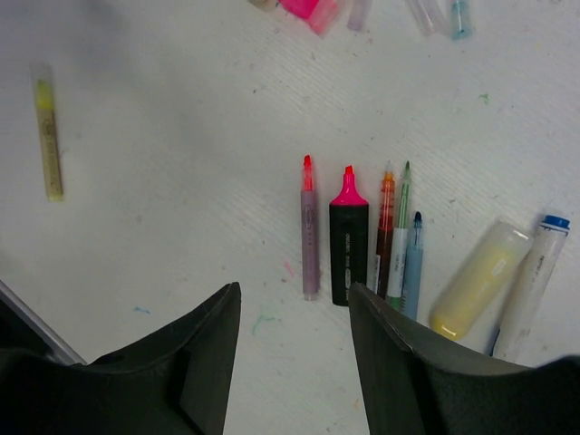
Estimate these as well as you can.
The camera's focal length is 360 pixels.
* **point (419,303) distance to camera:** 252 mm
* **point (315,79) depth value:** 254 mm
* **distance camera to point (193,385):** 81 mm
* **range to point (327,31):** 249 mm
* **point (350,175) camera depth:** 245 mm
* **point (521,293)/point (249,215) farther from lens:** Point (249,215)
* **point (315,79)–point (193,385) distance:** 226 mm
